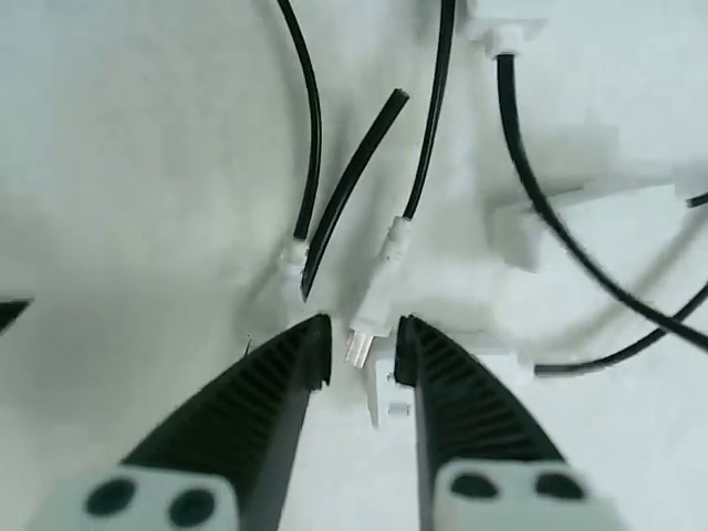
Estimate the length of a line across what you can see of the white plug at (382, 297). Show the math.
Real span ≈ 5.2 cm
Opposite edges: (355, 365), (412, 226)
Span in the image = √((412 − 355)² + (365 − 226)²) = 150 px
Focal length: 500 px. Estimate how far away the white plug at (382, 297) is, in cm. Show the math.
Depth = focal length × real span / span in the image = 500 × 5.2 / 150 = 17.3 cm
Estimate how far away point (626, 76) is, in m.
0.17
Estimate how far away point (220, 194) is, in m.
0.17
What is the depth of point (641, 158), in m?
0.17
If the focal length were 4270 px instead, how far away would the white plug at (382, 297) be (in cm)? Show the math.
Depth = focal length × real span / span in the image = 4270 × 5.2 / 150 = 148.0 cm
